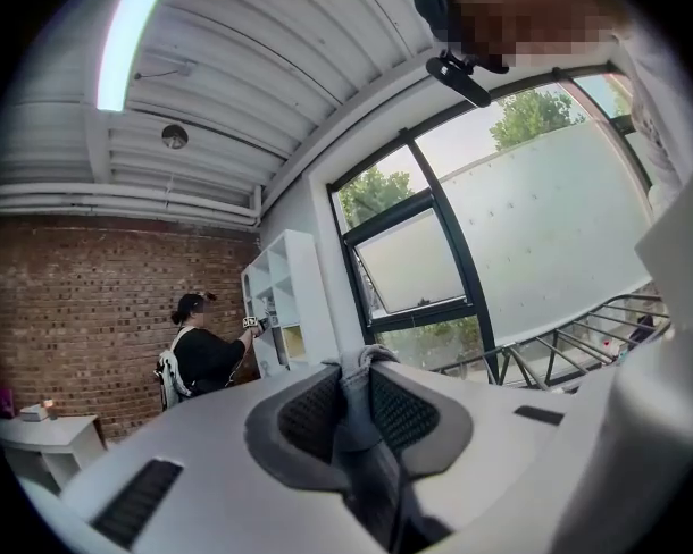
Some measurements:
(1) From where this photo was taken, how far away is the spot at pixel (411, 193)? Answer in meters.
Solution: Close to 1.260 meters.
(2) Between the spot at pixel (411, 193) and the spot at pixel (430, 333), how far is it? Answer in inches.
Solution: Just about 44.3 inches.
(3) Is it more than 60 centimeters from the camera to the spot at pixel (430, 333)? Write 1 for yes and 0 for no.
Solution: 1
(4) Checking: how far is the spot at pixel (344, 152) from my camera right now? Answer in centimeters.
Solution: That's 136.4 centimeters.
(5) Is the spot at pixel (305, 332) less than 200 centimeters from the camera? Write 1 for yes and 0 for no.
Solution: 1
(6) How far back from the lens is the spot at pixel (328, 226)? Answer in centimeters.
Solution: Close to 154.1 centimeters.
